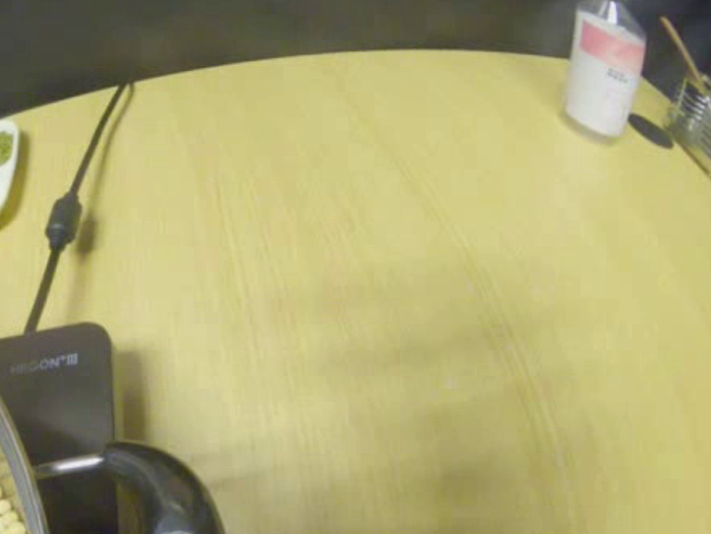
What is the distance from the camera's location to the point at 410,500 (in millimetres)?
223

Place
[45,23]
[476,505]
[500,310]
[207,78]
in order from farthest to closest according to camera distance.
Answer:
[207,78]
[45,23]
[500,310]
[476,505]

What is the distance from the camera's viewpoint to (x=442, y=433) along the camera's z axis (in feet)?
0.813

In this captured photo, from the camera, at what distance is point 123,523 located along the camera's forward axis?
0.148 metres

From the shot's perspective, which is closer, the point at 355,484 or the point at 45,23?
the point at 355,484

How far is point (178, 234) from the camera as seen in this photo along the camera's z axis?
317mm

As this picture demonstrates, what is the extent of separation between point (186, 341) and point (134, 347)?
2.9 cm

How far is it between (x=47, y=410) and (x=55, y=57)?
15.28 inches

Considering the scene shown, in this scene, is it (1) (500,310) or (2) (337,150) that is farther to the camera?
(2) (337,150)

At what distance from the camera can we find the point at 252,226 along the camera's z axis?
32.5 centimetres

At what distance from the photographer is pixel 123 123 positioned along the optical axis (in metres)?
0.403

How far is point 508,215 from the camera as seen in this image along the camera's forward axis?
0.354m

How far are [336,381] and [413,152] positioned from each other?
215 millimetres

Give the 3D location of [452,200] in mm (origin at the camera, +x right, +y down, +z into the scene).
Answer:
(70, -52, 356)

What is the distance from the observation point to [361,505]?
219mm

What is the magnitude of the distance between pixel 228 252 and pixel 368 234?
3.48 inches

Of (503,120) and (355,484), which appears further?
(503,120)

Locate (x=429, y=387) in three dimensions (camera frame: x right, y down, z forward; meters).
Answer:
(0.041, 0.067, 0.263)

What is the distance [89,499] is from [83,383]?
0.182 ft

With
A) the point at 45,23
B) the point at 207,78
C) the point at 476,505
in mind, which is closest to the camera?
the point at 476,505

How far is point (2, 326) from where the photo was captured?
0.257 meters

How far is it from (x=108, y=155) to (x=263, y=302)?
0.204m

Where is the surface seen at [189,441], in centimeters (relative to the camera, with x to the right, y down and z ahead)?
(-7.8, 9.6, 22.8)
